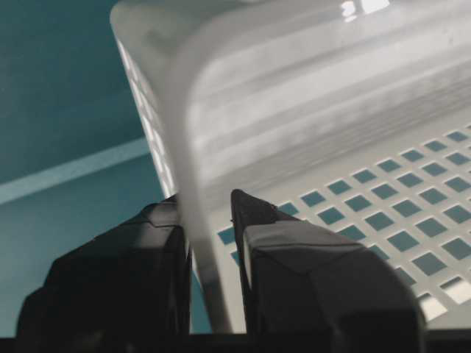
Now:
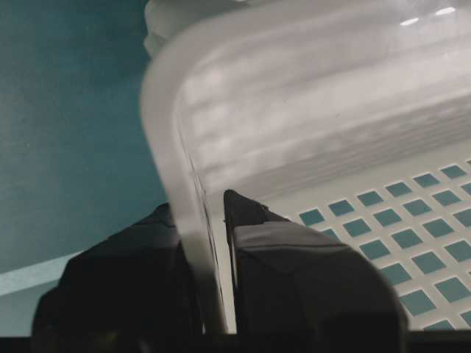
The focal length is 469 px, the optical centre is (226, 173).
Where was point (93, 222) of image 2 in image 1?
[48, 149]
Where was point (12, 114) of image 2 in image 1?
out of view
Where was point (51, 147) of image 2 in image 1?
[15, 92]
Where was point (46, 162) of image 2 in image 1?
[12, 103]
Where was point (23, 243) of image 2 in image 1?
out of view
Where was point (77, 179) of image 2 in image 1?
[35, 116]
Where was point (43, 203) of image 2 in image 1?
[11, 134]
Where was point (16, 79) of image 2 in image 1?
out of view
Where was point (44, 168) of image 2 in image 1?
[11, 108]
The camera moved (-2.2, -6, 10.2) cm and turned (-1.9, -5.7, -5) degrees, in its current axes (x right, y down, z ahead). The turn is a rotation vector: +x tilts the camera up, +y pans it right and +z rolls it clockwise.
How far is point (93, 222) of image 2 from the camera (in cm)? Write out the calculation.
Match in image 1: (48, 149)
Lens distortion: small
With the camera's turn undone = (48, 149) rotated by (1.9, 5.7, 5) degrees = (102, 121)
Disparity in y = 121 - 222 = -101 px
Pixels from centre = 121 - 173 = -52 px
Depth = (focal length · move down - pixels from centre · move ahead) / disparity = (469 · (-6) - (-52) · 10.2) / (-101) = (-2814 - (-530.4)) / (-101) = -2283.6 / (-101) = 22.6 cm
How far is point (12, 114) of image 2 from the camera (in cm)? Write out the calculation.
Match in image 1: out of view, so can't triangulate
Depth ≈ 19.5 cm
